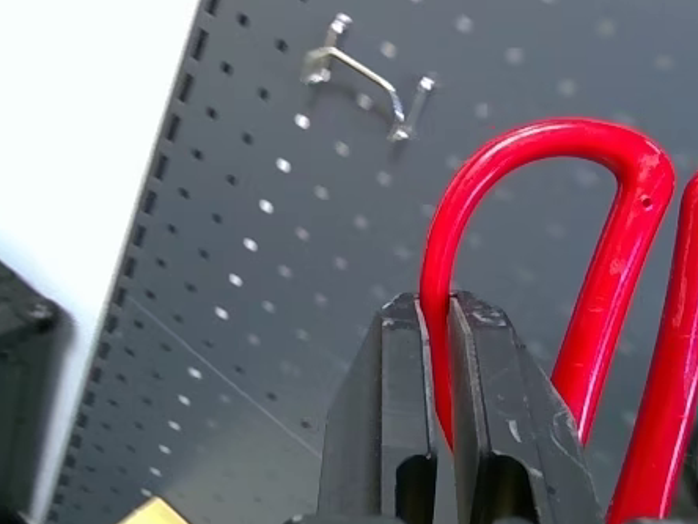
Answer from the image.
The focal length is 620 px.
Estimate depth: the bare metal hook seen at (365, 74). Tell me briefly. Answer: 0.256 m.
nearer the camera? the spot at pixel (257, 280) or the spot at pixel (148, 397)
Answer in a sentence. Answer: The nearer one is the spot at pixel (257, 280).
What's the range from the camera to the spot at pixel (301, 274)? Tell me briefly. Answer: Depth: 0.310 m.
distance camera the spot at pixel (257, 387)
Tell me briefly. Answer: Maybe 0.346 m.
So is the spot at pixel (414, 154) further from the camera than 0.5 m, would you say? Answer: No.
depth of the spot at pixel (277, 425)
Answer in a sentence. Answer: The depth is 0.346 m.
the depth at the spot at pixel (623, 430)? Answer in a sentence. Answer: It's 0.248 m away.
